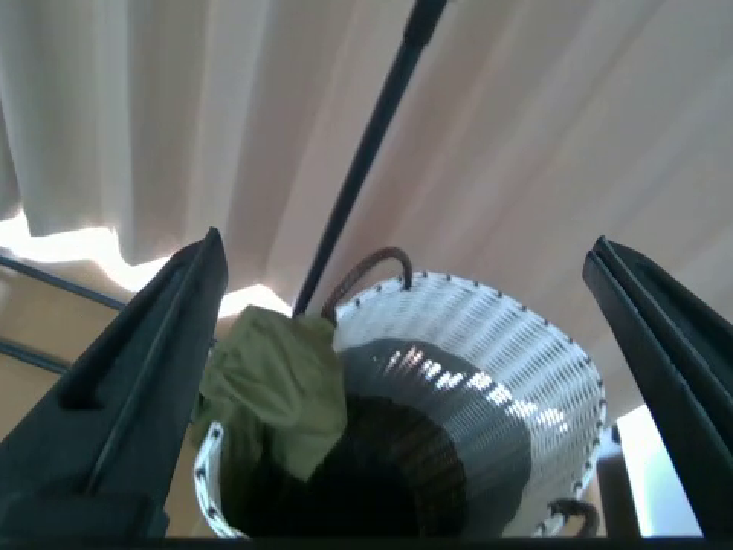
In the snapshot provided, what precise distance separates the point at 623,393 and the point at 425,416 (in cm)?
50.0

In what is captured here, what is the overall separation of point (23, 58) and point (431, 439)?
86.7cm

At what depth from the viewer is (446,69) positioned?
2.271ft

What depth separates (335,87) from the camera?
722 mm

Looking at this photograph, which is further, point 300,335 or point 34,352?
point 34,352

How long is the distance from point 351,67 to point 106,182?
1.677ft

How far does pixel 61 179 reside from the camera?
886 millimetres

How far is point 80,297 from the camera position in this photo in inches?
35.78

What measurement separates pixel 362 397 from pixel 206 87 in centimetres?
53.5

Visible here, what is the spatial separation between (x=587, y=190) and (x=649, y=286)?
0.746 meters

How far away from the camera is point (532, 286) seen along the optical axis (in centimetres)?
98.5

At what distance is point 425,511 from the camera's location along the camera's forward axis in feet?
2.654

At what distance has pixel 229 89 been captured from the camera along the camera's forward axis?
739 millimetres

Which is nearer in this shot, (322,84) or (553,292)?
(322,84)

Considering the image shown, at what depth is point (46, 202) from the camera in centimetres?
92.7

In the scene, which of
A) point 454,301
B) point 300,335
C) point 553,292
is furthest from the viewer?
point 553,292

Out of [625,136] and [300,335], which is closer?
[300,335]

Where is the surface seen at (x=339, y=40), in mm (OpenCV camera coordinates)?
(-37, -318, 673)

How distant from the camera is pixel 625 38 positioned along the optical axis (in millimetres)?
646

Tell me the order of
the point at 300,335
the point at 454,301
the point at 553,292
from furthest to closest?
the point at 553,292
the point at 454,301
the point at 300,335

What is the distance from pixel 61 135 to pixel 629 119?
896mm

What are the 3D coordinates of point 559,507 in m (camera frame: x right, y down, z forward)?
(0.194, 0.235, 0.493)

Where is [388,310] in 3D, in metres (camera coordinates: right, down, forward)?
(0.029, 0.048, 0.658)
